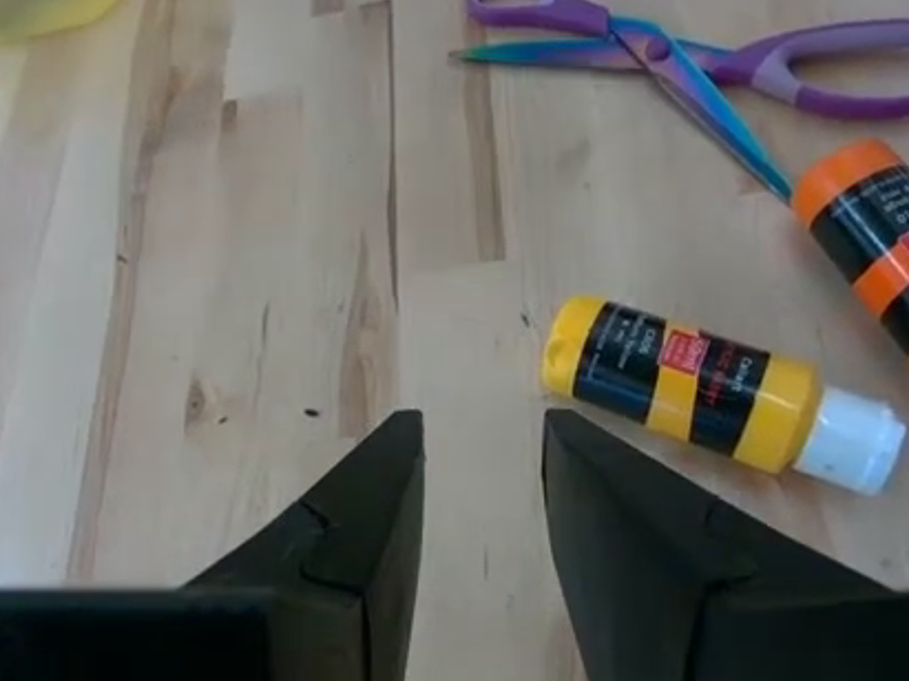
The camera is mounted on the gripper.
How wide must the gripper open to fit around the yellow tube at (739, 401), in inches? 1.2 in
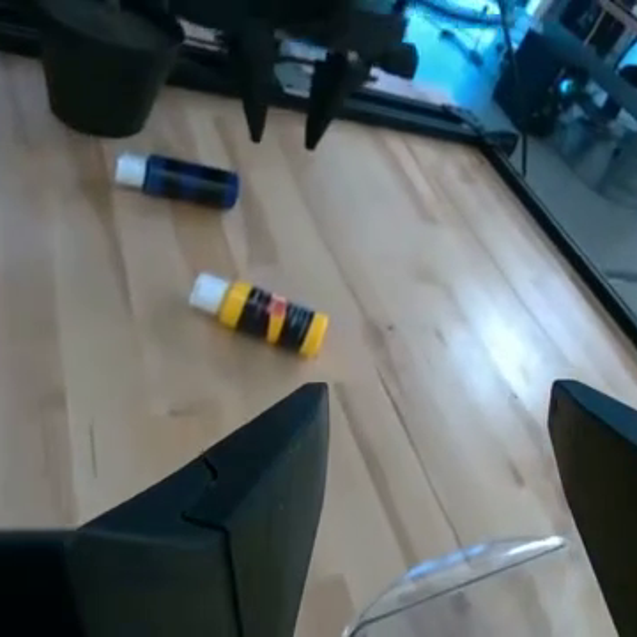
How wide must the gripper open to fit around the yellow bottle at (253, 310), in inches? 1.3 in
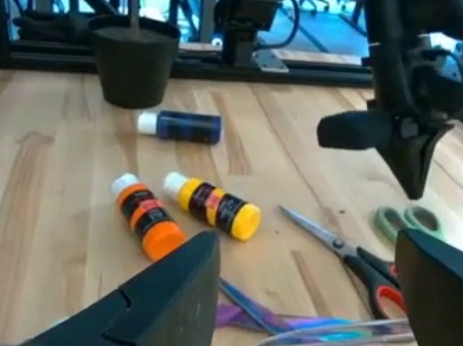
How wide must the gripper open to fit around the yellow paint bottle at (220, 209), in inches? 1.3 in
